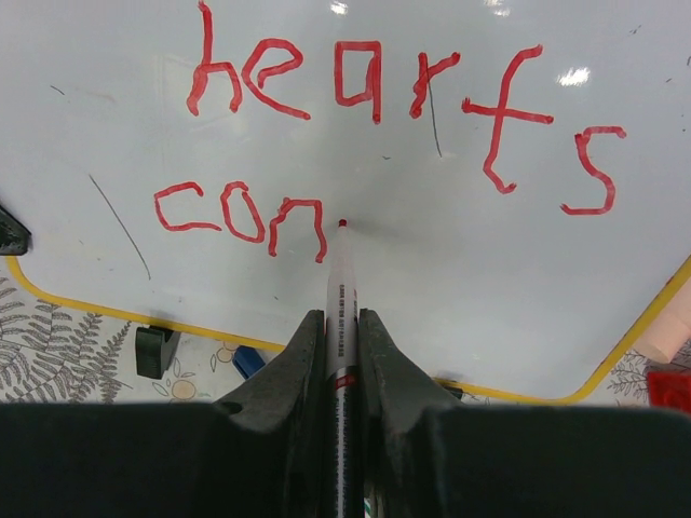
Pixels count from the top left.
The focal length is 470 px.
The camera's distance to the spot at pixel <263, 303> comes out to 22.9 centimetres.
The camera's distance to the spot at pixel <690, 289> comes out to 25.5 centimetres.
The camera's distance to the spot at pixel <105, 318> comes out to 26.3 centimetres.
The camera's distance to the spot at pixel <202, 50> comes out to 15.7 centimetres.
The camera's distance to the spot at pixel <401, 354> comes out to 10.5 centimetres.
